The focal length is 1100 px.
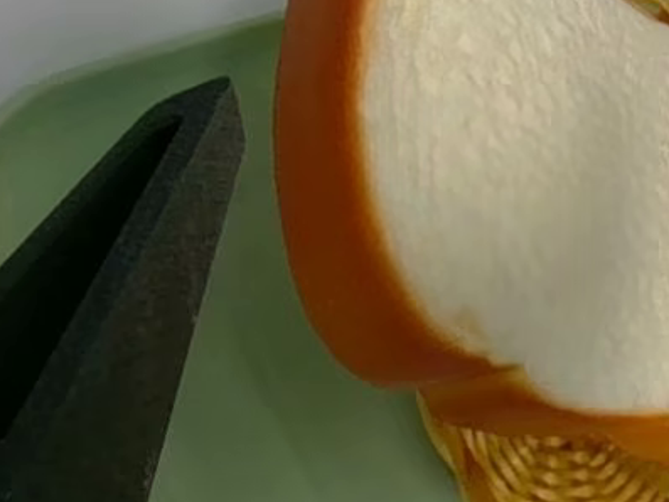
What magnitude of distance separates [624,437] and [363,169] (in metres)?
0.087

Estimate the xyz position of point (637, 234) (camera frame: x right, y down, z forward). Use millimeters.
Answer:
(64, -3, 226)

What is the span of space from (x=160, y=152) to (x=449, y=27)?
0.343 ft

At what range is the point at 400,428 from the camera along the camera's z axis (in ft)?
0.872

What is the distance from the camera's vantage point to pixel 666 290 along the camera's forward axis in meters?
0.230

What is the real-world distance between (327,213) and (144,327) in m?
0.086

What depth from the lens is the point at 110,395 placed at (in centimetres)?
9.0

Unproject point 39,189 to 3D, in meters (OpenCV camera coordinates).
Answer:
(-0.062, -0.014, 0.257)

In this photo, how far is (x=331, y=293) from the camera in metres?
0.182

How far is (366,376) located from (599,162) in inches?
2.85

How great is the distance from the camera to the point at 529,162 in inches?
8.20

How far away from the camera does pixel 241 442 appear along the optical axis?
0.254 m

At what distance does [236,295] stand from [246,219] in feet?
0.062

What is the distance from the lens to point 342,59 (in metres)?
0.186

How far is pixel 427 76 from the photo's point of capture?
196 millimetres

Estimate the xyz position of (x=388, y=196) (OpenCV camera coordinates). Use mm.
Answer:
(9, -9, 182)

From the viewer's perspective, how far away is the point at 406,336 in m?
0.180
